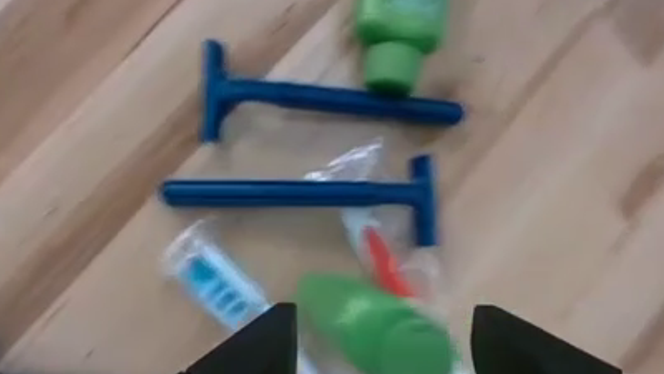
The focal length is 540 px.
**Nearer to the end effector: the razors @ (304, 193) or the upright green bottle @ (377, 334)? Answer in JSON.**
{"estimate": "upright green bottle"}

